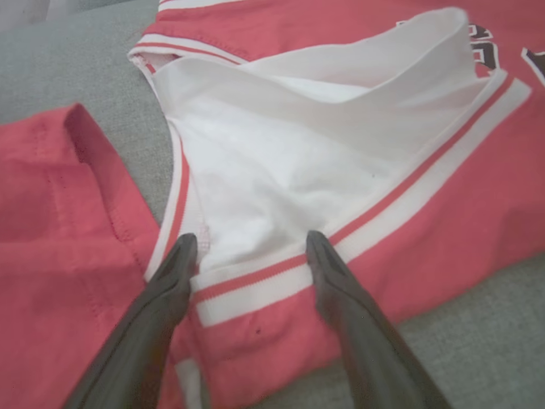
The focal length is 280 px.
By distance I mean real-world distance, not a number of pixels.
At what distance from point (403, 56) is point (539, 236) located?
0.087 meters

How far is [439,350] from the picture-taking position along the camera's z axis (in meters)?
0.096

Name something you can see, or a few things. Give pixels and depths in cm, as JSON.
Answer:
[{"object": "garment", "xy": [455, 187], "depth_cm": 11.0}]

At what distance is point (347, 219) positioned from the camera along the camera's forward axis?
108 mm

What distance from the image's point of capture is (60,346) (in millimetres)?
74

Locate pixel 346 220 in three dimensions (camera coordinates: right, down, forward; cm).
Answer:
(2.8, 0.6, 10.8)

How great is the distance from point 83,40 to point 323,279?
0.775ft

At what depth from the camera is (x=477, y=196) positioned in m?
0.107

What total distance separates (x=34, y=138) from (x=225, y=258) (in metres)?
0.093

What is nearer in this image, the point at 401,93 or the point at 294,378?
the point at 294,378

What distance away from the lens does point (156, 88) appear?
0.138 m

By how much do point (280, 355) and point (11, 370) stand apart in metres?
0.077

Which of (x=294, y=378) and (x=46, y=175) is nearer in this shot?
(x=294, y=378)

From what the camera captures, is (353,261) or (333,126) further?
(333,126)

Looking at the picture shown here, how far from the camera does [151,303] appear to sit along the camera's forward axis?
0.232 feet

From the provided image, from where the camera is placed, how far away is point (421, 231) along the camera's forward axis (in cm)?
10.4

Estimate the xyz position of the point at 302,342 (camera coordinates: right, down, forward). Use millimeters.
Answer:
(10, 44, 87)

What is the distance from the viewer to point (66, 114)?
106 mm
